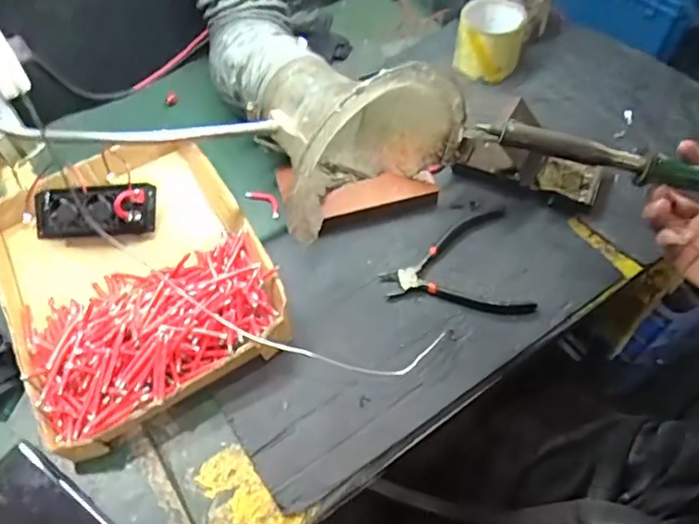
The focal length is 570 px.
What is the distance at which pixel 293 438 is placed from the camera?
1.647ft

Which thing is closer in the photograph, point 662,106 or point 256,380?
point 256,380

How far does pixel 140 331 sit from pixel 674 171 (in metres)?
0.478

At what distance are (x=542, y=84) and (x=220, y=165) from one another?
0.411 meters

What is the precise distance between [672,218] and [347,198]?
0.314m

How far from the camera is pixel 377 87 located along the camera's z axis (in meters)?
0.481

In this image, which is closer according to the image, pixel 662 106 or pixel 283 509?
pixel 283 509

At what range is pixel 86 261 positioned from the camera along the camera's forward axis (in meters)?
0.616

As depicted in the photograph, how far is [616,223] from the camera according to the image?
0.592 m

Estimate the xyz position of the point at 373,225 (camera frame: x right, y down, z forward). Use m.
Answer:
(0.026, -0.040, 0.618)

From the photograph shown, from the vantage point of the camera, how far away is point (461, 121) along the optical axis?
0.589 m

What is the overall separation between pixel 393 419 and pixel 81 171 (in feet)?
1.522

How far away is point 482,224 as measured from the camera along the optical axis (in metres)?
0.619

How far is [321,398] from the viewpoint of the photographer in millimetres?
516

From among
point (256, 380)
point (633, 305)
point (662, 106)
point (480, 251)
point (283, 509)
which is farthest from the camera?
point (633, 305)

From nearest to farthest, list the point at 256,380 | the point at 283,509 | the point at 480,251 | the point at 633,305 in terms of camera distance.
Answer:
the point at 283,509 < the point at 256,380 < the point at 480,251 < the point at 633,305

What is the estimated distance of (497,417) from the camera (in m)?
0.559

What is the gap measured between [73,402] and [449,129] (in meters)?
0.449

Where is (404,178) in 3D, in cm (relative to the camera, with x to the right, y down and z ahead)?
(6.1, -9.4, 63.8)

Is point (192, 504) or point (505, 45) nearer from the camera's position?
point (192, 504)

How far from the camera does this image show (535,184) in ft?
2.105

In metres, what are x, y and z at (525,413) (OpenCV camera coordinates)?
(0.174, 0.150, 0.563)

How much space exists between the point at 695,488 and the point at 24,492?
22.32 inches
